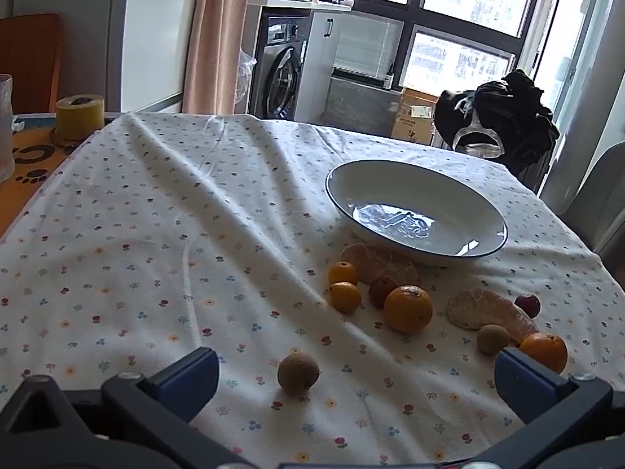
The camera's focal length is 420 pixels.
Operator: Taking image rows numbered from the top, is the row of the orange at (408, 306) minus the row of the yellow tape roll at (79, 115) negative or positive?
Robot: positive
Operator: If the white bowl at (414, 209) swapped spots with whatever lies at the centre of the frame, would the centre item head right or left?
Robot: right
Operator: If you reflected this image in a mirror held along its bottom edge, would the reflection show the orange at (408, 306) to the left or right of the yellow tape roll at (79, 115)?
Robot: right
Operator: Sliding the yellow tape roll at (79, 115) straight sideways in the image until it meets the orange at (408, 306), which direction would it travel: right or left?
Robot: right
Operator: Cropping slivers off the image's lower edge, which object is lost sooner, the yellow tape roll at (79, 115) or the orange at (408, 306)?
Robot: the orange
